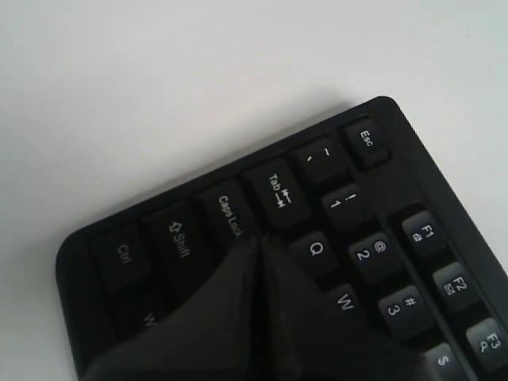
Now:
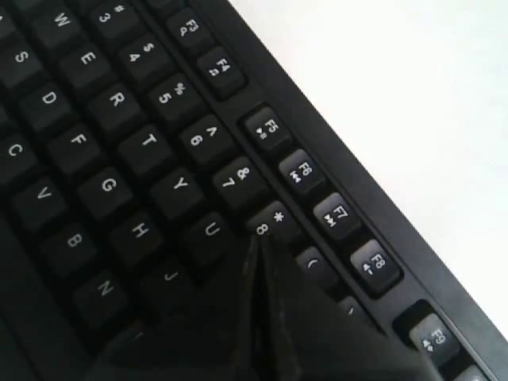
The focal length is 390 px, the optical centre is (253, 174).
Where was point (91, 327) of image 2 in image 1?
out of view
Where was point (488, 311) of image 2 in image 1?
out of view
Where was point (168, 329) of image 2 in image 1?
on the gripper
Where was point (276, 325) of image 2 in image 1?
on the gripper
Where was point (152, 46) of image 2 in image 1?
[447, 360]
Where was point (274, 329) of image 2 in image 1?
on the gripper
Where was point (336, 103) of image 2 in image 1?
out of view
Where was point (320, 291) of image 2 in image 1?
on the gripper
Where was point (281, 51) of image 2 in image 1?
out of view
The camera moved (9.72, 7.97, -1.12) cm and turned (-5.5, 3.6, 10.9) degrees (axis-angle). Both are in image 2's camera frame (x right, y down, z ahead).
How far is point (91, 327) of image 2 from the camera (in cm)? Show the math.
Match in image 1: out of view, so can't triangulate
Estimated depth ≈ 12.2 cm
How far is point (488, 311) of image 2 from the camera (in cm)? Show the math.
Match in image 1: out of view, so can't triangulate
Estimated depth ≈ 14.1 cm
